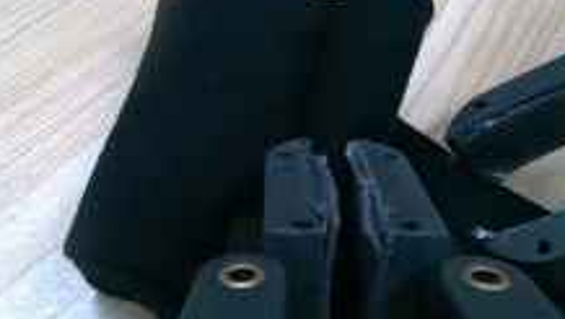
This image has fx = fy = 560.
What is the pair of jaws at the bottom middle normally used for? Gripping and holding objects
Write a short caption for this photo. Dark robot gripper jaws in front of a black fabric item on a pale wood-grain surface.
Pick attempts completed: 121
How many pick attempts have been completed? 121 pick attempts
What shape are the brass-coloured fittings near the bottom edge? Round rings
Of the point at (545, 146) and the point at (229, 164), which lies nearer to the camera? The point at (229, 164)
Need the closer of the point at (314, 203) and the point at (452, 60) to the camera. The point at (314, 203)
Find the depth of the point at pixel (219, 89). Roughly 4.4 in
